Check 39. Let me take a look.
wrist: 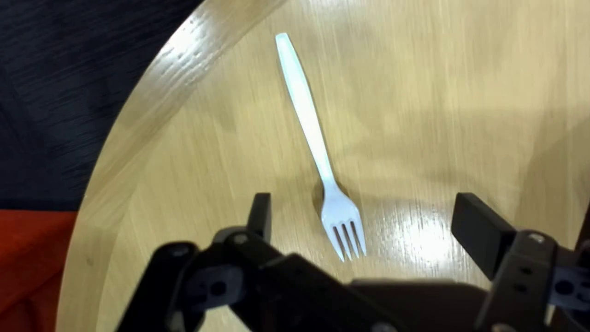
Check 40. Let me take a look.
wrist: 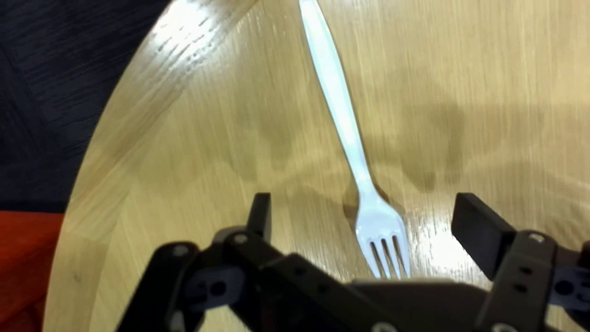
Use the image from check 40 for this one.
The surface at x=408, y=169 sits 0.180 m from the camera.
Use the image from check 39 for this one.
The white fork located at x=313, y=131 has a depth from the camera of 0.219 m.
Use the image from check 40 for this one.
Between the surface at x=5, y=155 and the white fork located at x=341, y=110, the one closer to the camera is the white fork located at x=341, y=110.
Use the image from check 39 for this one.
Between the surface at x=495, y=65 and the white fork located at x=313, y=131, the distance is 0.120 m.
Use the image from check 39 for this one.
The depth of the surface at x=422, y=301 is 0.089 m.
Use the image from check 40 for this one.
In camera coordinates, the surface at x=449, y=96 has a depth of 0.170 m.
